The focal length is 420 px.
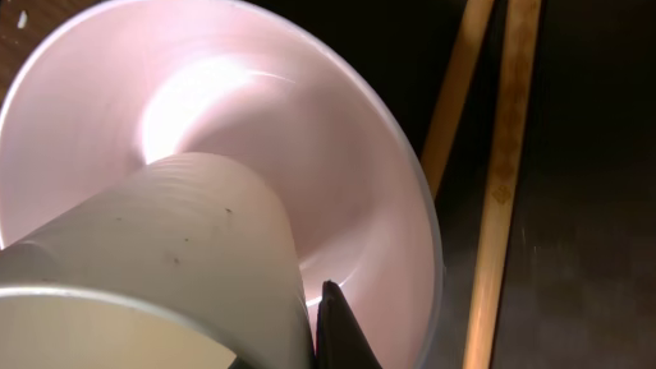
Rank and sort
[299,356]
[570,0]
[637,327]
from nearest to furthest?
[299,356], [570,0], [637,327]

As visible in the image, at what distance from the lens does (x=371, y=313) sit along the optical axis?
0.122 meters

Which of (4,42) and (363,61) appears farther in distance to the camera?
(4,42)

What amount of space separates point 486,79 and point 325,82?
0.147 ft

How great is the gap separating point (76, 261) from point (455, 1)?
109 mm

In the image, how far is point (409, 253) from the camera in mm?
111

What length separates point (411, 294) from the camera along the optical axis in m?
0.108

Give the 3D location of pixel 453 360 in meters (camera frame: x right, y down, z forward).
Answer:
(0.042, 0.060, 0.146)

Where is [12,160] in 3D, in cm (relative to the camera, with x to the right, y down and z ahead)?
(-8.3, -0.6, 10.3)

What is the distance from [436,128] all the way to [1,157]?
118mm

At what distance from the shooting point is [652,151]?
0.115m

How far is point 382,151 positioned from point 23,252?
0.285 ft

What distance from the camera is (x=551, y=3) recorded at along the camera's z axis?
11.0 centimetres

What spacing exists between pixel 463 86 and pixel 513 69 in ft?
0.043

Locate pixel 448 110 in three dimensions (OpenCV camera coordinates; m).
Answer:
(0.034, -0.021, 0.121)

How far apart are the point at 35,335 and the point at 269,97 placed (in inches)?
3.34

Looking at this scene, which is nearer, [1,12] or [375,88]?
[375,88]

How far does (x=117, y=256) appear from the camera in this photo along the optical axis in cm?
6.3

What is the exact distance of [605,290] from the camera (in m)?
0.129

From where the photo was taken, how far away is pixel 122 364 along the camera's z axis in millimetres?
104

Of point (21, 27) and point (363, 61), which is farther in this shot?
point (21, 27)

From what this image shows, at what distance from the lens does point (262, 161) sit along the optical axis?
0.435 ft

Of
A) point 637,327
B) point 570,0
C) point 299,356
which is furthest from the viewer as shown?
point 637,327
